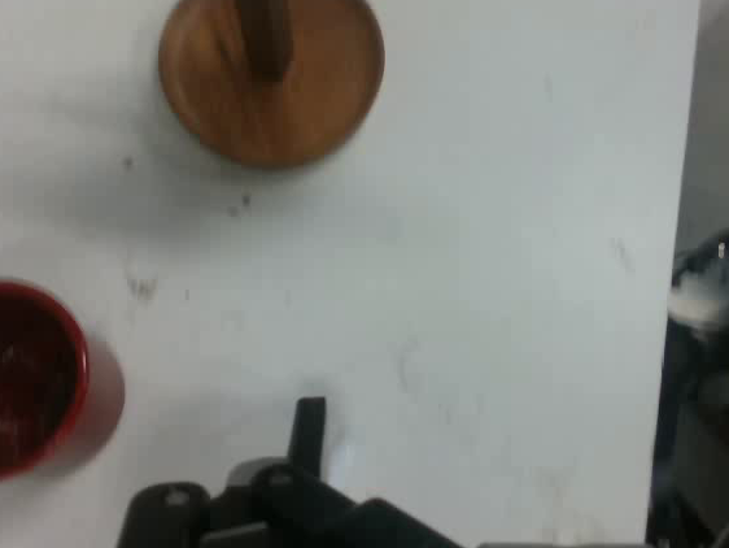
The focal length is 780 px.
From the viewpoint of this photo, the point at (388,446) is 47.8 cm away.
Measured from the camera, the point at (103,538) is 46.4 cm away.
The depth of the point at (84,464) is 47.4 cm.
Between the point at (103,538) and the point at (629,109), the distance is 43.5 cm.
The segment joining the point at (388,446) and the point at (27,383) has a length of 22.2 cm.
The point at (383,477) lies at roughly 47.3 cm from the camera.
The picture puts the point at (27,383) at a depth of 48.0 cm.
